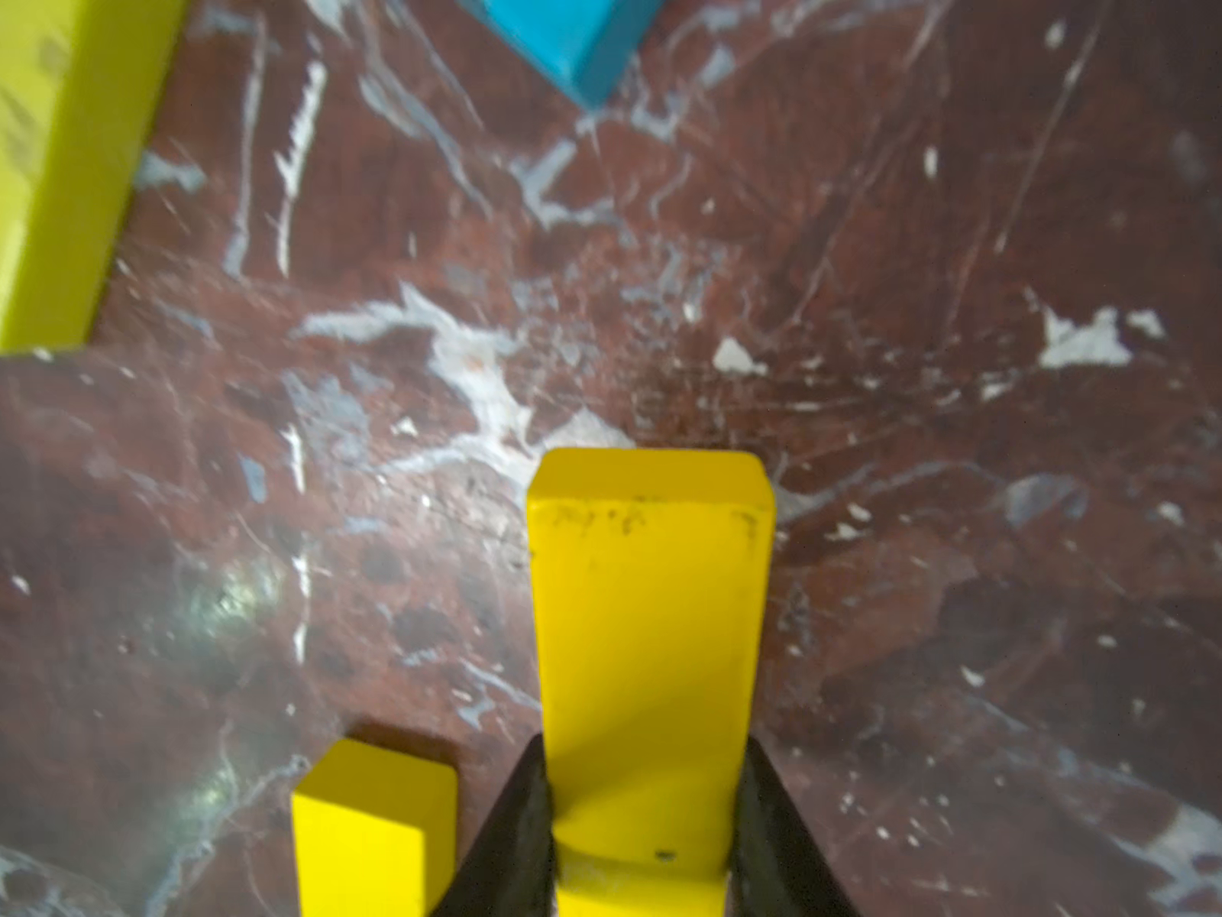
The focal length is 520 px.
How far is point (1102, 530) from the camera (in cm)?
8.2
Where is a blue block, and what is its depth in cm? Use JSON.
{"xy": [576, 40], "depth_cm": 6.3}
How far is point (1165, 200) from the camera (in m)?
0.07
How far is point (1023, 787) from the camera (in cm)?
9.6
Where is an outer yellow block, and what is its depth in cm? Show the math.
Location: (373, 800)
Opposite edges: (293, 828), (454, 828)
Apparent size = 454 - 293 = 161 px
True size ≈ 3.3 cm
Distance = focal length · true size / apparent size = 520 · 3.3 / 161 = 10.7 cm
